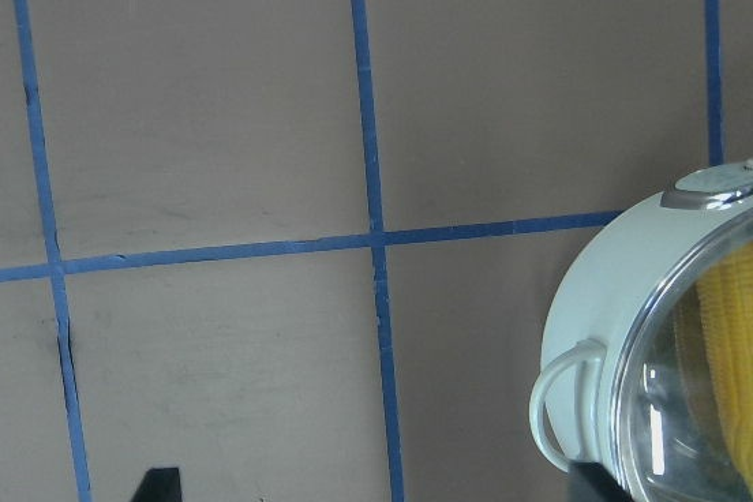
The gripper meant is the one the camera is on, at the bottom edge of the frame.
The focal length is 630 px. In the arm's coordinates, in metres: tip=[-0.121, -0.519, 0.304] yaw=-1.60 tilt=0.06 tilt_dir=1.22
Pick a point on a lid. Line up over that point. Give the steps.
Lid: pixel (681, 424)
Spot straight below the gripper: (360, 295)
Gap right in the image ≈ 0.210 m
Gap up in the image ≈ -0.079 m
Image right, in the arm's axes = (cos(yaw), sin(yaw)) = (cos(-1.60), sin(-1.60)) = (-0.029, -1.000)
Image up, in the arm's axes = (-sin(yaw), cos(yaw)) = (1.000, -0.029)
Move = gap right × image right + gap up × image up = 0.210 × (-0.029, -1.000) + (-0.079) × (1.000, -0.029) = (-0.085, -0.208) m
Target = tip + move = (-0.121, -0.519) + (-0.085, -0.208) = (-0.206, -0.727) m
Length of the move = √((-0.085)² + (-0.208)²) = 0.225 m
Already lined up (within 0.02 m)? 0.225 ≥ 0.02, so no
